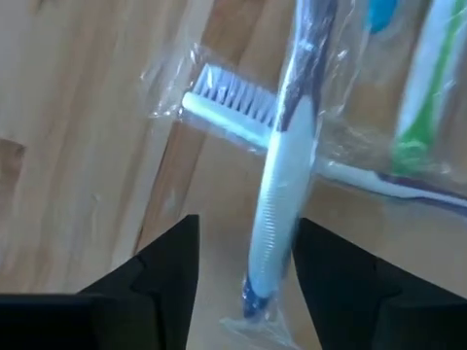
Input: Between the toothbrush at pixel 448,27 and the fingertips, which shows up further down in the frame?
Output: the fingertips
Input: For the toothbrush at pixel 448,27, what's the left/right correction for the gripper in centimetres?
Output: right by 6.6cm
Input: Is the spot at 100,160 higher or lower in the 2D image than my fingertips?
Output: higher
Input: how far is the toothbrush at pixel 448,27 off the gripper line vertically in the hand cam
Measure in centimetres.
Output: up by 6.7cm
